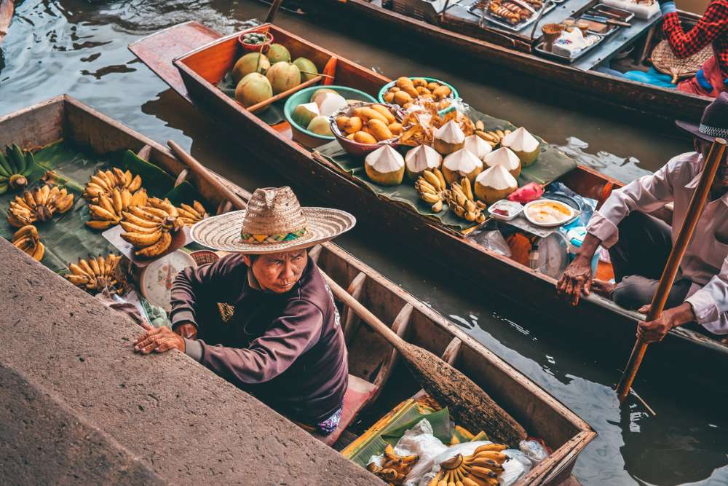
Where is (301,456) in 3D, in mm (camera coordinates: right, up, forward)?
(-222, -753, 2129)

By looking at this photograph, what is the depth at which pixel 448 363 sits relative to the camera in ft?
11.5

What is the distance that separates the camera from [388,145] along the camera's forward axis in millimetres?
5031

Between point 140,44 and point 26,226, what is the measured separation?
11.0ft

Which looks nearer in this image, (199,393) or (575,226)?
(199,393)

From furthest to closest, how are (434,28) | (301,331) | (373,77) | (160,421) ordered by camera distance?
(434,28) > (373,77) > (301,331) > (160,421)

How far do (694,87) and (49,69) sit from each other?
26.1ft

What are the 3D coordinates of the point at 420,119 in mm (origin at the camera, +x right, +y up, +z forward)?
(489, 1073, 5227)

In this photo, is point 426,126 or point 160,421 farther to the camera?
point 426,126

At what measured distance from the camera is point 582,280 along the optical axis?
4004mm

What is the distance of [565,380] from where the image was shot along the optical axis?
445cm

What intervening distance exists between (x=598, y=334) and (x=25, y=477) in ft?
11.4

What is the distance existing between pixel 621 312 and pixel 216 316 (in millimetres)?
2536

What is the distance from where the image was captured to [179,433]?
214cm

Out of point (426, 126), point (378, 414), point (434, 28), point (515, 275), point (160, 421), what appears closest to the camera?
point (160, 421)

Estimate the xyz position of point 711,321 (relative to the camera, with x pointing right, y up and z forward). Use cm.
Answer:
(204, -46, 353)

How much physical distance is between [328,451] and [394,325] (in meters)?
1.64

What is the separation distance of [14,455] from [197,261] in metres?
2.45

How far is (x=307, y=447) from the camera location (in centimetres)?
217

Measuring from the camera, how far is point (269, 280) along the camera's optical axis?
260 centimetres

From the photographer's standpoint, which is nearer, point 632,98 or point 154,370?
point 154,370

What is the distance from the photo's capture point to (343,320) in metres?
3.95

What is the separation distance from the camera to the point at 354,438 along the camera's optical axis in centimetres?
339
